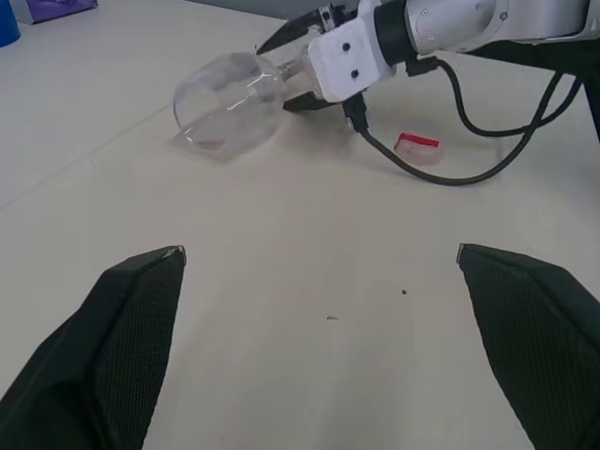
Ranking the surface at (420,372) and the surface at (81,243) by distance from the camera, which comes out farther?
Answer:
surface at (81,243)
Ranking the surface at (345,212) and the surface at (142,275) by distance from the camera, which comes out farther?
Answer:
surface at (345,212)
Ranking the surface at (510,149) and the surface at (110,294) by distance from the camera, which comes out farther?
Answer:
surface at (510,149)
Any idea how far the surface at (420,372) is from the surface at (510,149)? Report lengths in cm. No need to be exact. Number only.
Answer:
25
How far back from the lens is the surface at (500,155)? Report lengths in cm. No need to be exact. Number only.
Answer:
35
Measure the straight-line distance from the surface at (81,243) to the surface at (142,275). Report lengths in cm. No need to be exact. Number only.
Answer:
20
